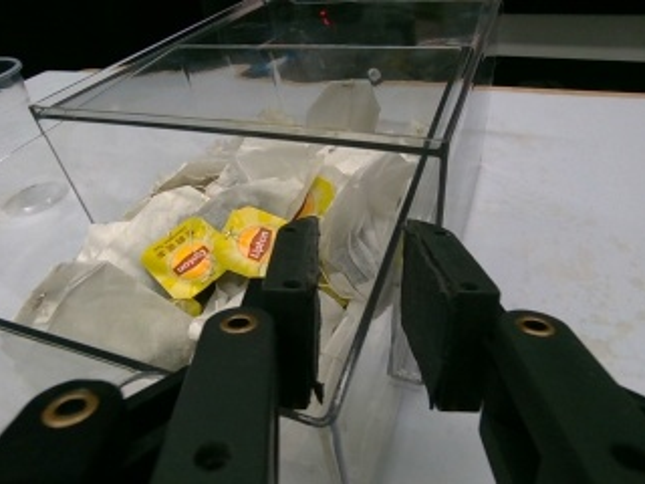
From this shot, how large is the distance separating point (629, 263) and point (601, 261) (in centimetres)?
1.3

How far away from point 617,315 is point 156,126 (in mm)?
210

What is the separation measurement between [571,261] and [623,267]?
0.024 meters

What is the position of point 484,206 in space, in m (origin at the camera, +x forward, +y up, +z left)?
(0.270, 0.022, -0.101)

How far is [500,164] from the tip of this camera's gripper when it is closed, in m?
0.233

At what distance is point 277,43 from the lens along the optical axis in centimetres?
29.6

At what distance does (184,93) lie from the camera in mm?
229

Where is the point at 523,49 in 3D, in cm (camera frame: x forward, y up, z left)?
(160.7, 71.4, -74.3)

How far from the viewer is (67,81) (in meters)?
0.556

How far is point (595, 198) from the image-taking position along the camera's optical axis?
26.6cm

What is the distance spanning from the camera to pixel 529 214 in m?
0.260

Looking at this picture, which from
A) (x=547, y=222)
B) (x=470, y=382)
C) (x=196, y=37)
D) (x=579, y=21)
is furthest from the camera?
(x=579, y=21)

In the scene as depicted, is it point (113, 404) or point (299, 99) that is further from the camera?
point (299, 99)

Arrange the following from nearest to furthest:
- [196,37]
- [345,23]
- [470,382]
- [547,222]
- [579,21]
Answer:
[470,382], [196,37], [547,222], [345,23], [579,21]

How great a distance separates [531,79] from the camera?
6.299 ft

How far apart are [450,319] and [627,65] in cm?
211.2

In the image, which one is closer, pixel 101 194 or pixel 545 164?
pixel 101 194

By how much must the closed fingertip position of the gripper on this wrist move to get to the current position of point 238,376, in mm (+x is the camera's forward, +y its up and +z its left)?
(-52, -12, 21)

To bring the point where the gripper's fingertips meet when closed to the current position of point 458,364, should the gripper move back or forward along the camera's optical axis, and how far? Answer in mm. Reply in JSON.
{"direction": "back", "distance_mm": 35}

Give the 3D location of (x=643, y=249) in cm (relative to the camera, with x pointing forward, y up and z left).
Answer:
(23.0, -0.4, -17.1)

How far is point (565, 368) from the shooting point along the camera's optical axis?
60 millimetres

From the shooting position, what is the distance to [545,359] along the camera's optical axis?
0.062 m

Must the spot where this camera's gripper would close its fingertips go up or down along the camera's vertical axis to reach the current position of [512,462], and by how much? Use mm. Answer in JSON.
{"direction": "down", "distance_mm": 27}

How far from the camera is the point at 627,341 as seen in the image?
0.189 meters

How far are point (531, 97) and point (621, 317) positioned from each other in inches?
9.85

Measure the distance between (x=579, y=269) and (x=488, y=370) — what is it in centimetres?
18.0

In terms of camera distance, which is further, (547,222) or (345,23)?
(345,23)
